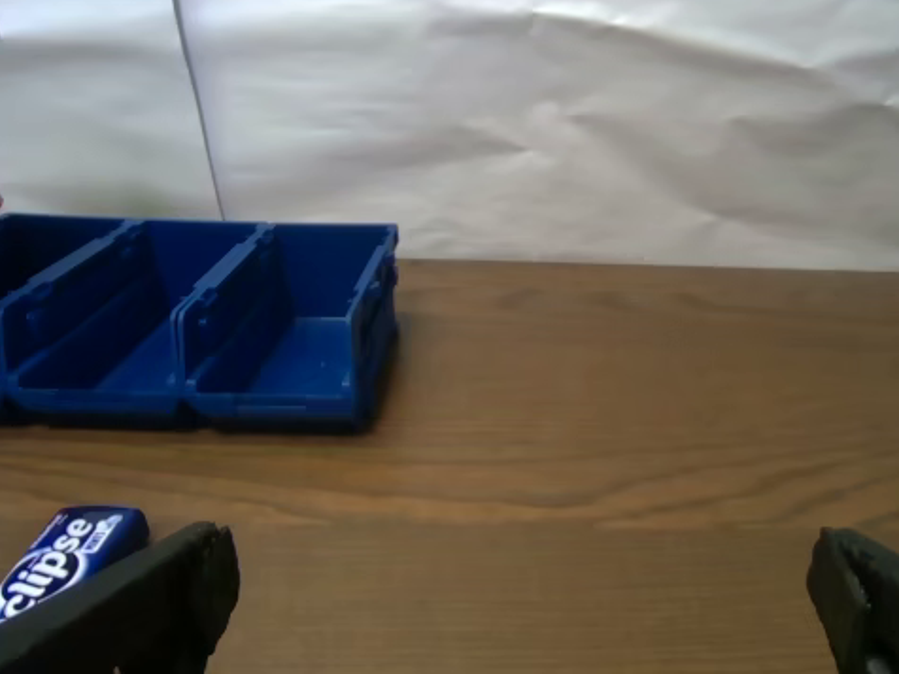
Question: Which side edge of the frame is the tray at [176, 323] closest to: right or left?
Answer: Left.

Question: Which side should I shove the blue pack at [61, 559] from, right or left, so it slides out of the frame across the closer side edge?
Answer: Right.

